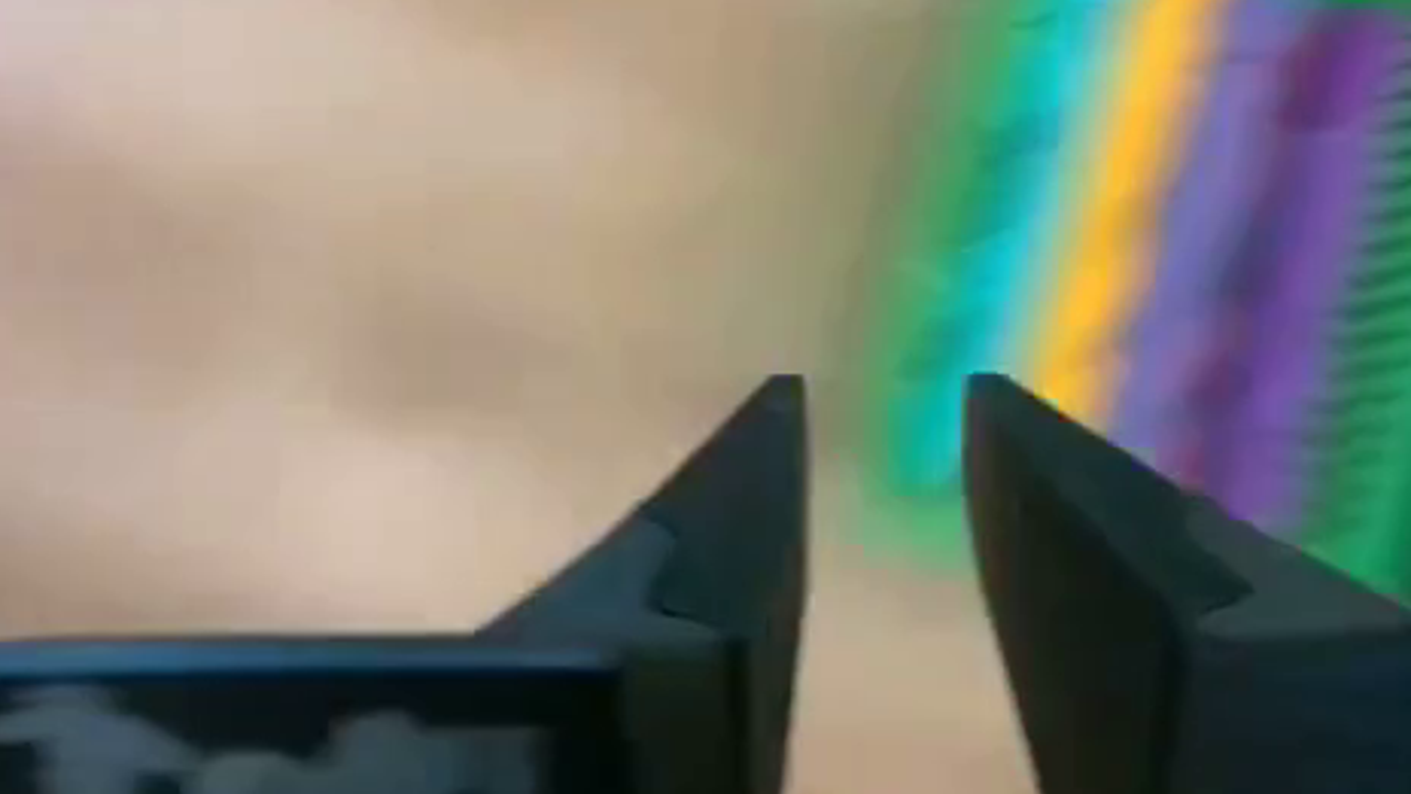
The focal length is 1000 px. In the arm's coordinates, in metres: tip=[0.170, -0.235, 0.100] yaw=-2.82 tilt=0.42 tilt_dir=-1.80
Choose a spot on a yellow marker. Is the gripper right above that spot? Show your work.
Yellow marker: pixel (1169, 34)
Going straight down, the gripper lands at: (740, 337)
Offset right in the picture ≈ 0.087 m
Offset up in the picture ≈ 0.065 m
Picture right, in the arm's axes = (cos(yaw), sin(yaw)) = (cos(-2.82), sin(-2.82)) = (-0.949, -0.316)
Picture up, in the arm's axes = (-sin(yaw), cos(yaw)) = (0.316, -0.949)
Move = offset right × picture right + offset up × picture up = 0.087 × (-0.949, -0.316) + 0.065 × (0.316, -0.949) = (-0.062, -0.089) m
Goal = tip + move = (0.170, -0.235) + (-0.062, -0.089) = (0.108, -0.324) m
Distance to move = √((-0.062)² + (-0.089)²) = 0.108 m
Lined up (within 0.02 m)? 0.108 ≥ 0.02, so no
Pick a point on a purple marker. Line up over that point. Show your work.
Purple marker: pixel (1357, 47)
Going straight down, the gripper lands at: (740, 337)
Offset right in the picture ≈ 0.134 m
Offset up in the picture ≈ 0.065 m
Picture right, in the arm's axes = (cos(yaw), sin(yaw)) = (cos(-2.82), sin(-2.82)) = (-0.949, -0.316)
Picture up, in the arm's axes = (-sin(yaw), cos(yaw)) = (0.316, -0.949)
Move = offset right × picture right + offset up × picture up = 0.134 × (-0.949, -0.316) + 0.065 × (0.316, -0.949) = (-0.107, -0.104) m
Goal = tip + move = (0.170, -0.235) + (-0.107, -0.104) = (0.063, -0.339) m
Distance to move = √((-0.107)² + (-0.104)²) = 0.149 m
Lined up already (within 0.02 m)? 0.149 ≥ 0.02, so no
